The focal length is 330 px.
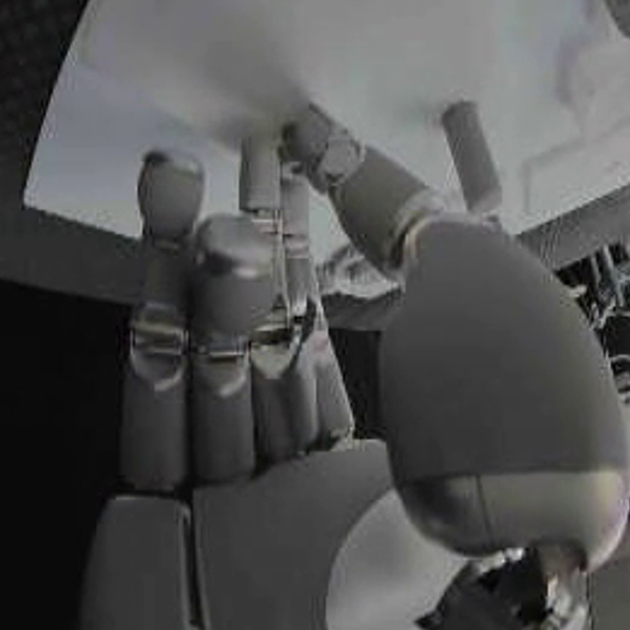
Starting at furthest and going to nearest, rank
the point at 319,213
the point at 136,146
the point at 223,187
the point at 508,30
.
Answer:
the point at 319,213, the point at 223,187, the point at 136,146, the point at 508,30

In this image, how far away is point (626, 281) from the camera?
0.831m

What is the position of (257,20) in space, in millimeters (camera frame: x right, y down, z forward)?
(-19, -67, 77)

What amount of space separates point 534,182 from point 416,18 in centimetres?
18.1

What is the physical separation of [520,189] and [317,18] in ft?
0.687

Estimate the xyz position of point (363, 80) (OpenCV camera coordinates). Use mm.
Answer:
(16, -68, 103)

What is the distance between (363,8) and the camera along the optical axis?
0.078m

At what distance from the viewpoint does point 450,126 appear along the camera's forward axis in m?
0.116

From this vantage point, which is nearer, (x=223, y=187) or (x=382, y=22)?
(x=382, y=22)

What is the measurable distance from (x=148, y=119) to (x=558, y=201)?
33.2 centimetres

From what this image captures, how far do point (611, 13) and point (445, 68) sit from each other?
70mm

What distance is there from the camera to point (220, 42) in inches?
3.19

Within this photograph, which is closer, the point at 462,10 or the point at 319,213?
the point at 462,10

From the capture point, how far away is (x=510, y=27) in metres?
0.088

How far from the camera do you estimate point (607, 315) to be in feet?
2.768

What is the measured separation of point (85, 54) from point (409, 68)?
0.110 metres

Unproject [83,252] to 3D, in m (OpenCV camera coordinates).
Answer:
(-0.173, -0.031, 0.207)

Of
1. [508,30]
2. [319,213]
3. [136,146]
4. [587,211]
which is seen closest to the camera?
[508,30]

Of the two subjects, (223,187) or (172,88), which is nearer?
(172,88)

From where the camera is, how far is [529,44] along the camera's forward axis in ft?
0.311

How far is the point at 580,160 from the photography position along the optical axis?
174mm

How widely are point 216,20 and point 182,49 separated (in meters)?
0.014

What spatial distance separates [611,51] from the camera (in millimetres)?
91
